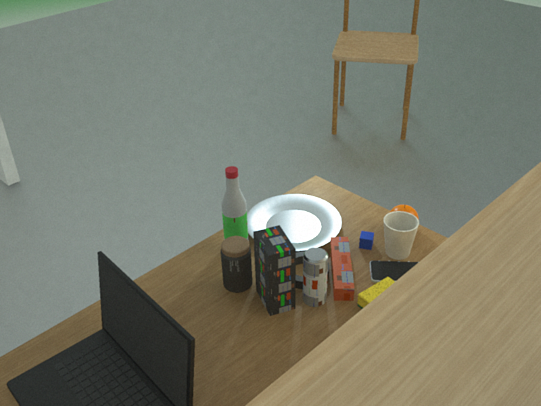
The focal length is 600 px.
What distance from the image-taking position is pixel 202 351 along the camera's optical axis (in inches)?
48.53

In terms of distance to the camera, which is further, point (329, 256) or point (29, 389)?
point (329, 256)

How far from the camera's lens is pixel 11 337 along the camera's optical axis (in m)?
2.13

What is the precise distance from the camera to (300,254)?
145.0 cm

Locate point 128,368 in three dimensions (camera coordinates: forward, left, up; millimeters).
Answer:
(1184, 280, -327)

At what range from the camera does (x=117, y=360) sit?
1203 millimetres

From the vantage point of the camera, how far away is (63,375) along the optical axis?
1.17m

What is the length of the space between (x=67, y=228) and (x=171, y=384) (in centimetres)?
175.7

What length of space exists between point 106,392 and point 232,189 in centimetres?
52.0

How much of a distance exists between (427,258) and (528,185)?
0.19 metres

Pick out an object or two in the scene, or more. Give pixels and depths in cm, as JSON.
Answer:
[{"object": "can", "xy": [314, 277], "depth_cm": 127.8}, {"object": "box", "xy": [274, 269], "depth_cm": 124.3}, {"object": "cup", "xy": [397, 239], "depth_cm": 141.7}]

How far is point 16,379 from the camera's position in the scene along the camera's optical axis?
45.97 inches

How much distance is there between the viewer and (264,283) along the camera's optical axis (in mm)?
1290

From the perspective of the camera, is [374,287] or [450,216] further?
[450,216]

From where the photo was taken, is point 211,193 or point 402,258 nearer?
point 402,258

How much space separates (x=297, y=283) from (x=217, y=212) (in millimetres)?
1417

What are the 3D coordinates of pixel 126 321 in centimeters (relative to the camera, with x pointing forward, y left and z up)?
(116.6, 28.0, -23.0)

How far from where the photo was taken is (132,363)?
1.20 metres
